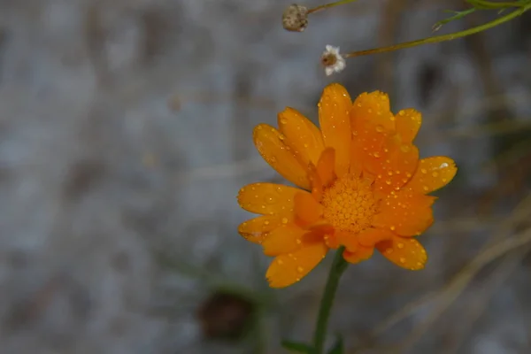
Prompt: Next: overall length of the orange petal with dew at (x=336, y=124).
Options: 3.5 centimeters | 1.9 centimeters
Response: 1.9 centimeters

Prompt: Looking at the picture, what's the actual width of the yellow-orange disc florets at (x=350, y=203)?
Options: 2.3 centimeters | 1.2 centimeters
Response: 1.2 centimeters

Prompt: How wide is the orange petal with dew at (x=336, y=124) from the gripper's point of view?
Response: 0.6 centimeters

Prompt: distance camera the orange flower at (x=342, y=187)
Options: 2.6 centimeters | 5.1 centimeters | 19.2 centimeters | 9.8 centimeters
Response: 19.2 centimeters

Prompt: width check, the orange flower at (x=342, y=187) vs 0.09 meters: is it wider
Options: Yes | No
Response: No

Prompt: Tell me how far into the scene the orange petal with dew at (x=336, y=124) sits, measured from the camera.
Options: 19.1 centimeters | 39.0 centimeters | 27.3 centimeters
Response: 19.1 centimeters

